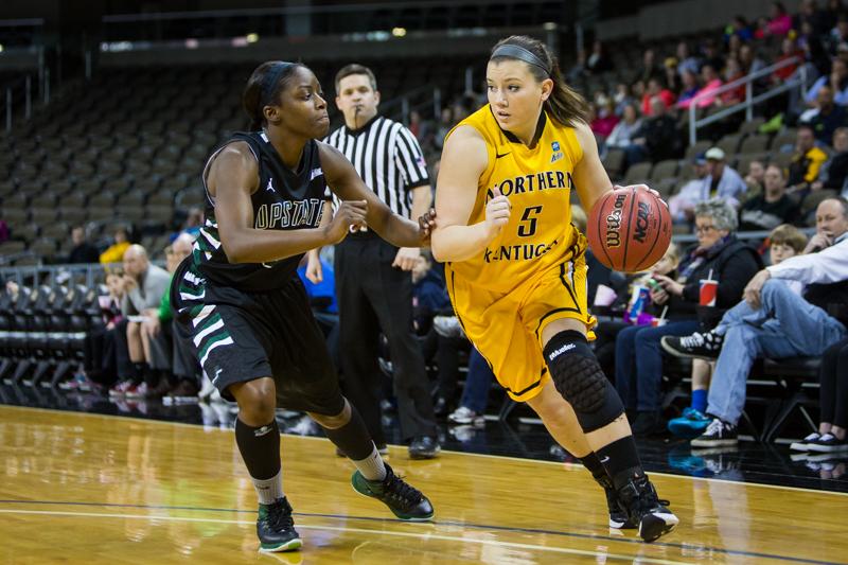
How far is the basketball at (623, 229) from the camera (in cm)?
364.3
